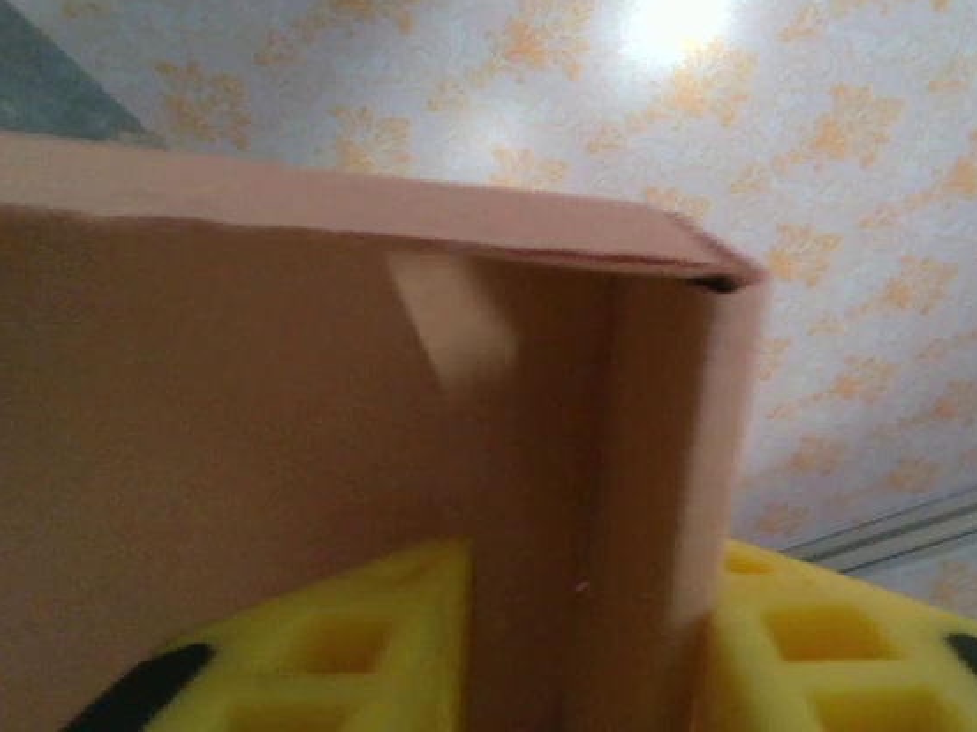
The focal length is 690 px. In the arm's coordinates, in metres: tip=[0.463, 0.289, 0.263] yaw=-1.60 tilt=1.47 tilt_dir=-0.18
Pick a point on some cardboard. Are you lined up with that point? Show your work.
Cardboard: at (276, 377)
Going straight down, the gripper lands at: (571, 561)
Offset right in the image: about -0.035 m
Offset up in the image: about 0.023 m
Image right, in the arm's axes = (cos(yaw), sin(yaw)) = (cos(-1.60), sin(-1.60)) = (-0.029, -1.000)
Image up, in the arm's axes = (-sin(yaw), cos(yaw)) = (1.000, -0.029)
Move = offset right * image right + offset up * image up = -0.035 * (-0.029, -1.000) + 0.023 * (1.000, -0.029) = (0.024, 0.034) m
New position = tip + move = (0.463, 0.289) + (0.024, 0.034) = (0.487, 0.323) m
Length of the move = sqrt(0.024^2 + 0.034^2) = 0.042 m
Lined up (within 0.02 m)? 0.042 >= 0.02, so no
